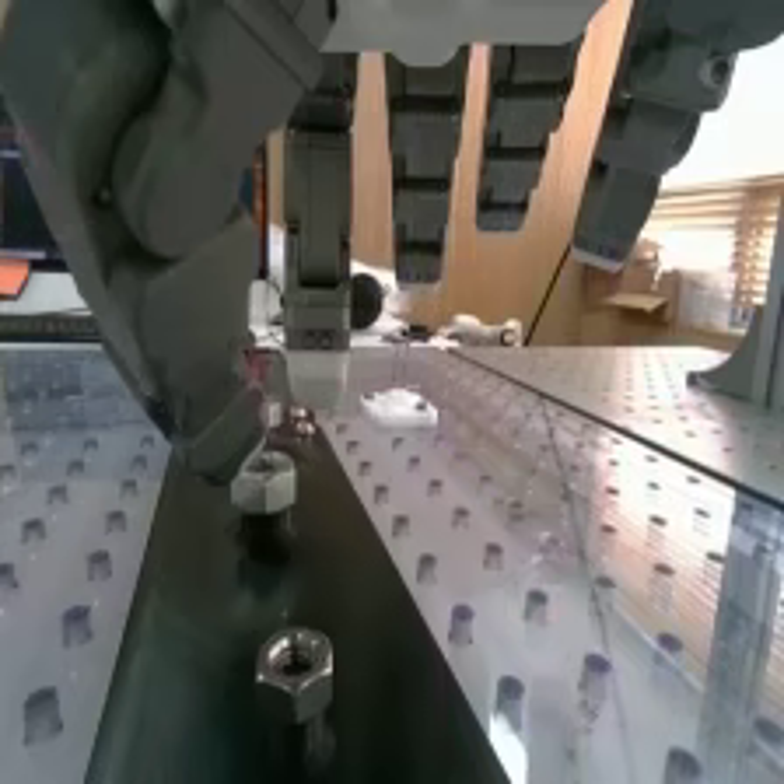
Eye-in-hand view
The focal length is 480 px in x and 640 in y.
Q1. How wide must the gripper open to fit around the larger nut at pixel (295, 666)?
A1. 0.5 inches.

Q2. At what distance from the camera does the larger nut at pixel (295, 666) appear?
A2. 3.4 inches.

